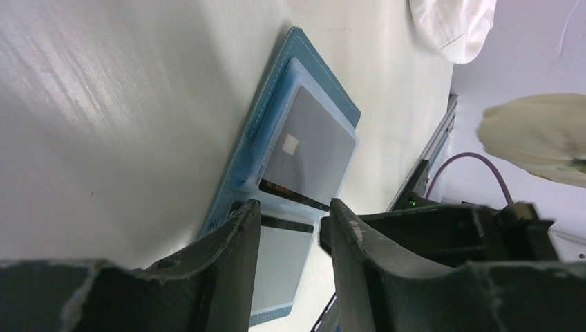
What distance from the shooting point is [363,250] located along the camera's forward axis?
81 mm

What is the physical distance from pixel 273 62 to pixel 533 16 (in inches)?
20.73

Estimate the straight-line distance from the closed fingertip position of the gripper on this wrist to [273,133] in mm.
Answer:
36

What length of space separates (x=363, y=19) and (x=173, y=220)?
0.181m

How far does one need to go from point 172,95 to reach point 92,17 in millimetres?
32

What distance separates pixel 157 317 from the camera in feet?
0.155

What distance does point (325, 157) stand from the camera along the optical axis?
0.189 m

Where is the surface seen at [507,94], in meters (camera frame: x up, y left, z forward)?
(0.134, -0.388, 0.546)

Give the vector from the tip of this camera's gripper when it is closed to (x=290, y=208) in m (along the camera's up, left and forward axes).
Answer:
(-0.005, 0.002, 0.024)

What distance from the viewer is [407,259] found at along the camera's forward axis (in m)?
0.074

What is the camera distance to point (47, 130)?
82 mm

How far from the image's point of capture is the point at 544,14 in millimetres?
453

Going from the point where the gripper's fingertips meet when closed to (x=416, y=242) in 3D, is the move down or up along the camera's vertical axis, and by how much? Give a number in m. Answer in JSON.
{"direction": "down", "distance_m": 0.020}

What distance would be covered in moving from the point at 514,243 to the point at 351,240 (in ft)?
0.330

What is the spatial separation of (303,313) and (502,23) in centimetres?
54.5

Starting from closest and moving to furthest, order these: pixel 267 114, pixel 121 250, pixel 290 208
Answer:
pixel 121 250 < pixel 267 114 < pixel 290 208

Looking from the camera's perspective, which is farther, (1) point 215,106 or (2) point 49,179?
(1) point 215,106

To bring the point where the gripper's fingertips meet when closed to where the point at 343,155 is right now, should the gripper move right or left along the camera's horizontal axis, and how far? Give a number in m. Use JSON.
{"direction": "right", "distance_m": 0.034}

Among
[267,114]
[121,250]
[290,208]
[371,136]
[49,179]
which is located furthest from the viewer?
[371,136]

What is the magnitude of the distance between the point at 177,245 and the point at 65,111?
6.7 centimetres

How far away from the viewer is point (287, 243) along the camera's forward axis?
0.602 ft

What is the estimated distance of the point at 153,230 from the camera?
0.383 ft

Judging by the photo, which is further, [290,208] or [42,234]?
[290,208]

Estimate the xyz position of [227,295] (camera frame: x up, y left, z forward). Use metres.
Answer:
(-0.034, 0.018, 0.078)

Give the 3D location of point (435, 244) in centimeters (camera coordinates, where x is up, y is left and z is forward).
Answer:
(-3.9, -7.0, 15.0)

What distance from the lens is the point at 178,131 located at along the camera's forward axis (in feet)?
0.376

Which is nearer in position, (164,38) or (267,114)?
(164,38)
